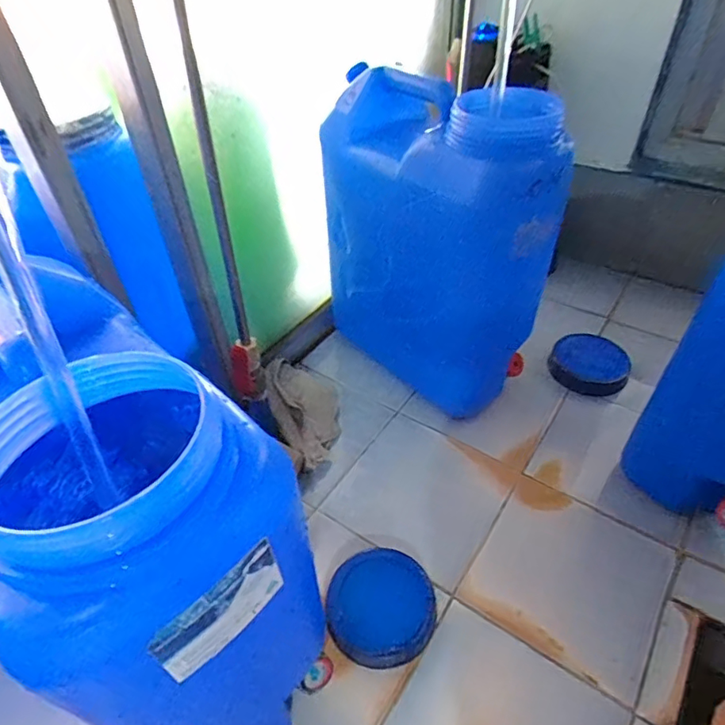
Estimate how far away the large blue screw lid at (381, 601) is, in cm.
58.4
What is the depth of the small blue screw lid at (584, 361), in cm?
85.2
